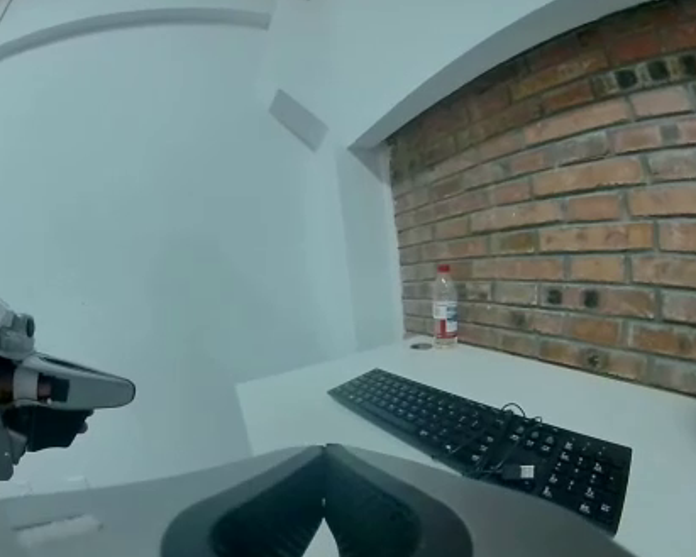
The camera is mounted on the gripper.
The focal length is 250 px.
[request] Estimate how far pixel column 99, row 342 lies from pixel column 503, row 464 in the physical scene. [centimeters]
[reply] 101.2 cm
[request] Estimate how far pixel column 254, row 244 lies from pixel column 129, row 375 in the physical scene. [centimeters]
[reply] 59.9 cm
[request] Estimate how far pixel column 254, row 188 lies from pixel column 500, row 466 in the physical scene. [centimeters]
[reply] 94.3 cm
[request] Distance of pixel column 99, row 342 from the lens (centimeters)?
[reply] 57.8 cm
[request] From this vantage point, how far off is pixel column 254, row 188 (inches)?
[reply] 33.3 in
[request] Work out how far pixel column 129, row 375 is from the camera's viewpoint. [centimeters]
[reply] 61.3 cm
